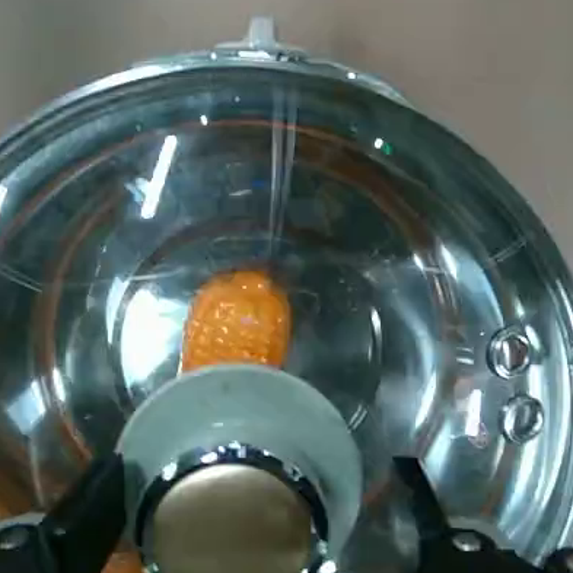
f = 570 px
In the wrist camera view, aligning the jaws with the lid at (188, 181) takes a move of 3 centimetres left and 8 centimetres up.
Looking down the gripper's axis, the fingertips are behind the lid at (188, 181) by 6 centimetres.
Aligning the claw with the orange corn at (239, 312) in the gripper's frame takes 1 centimetre left and 4 centimetres up.
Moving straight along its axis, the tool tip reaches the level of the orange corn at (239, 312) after 6 centimetres.
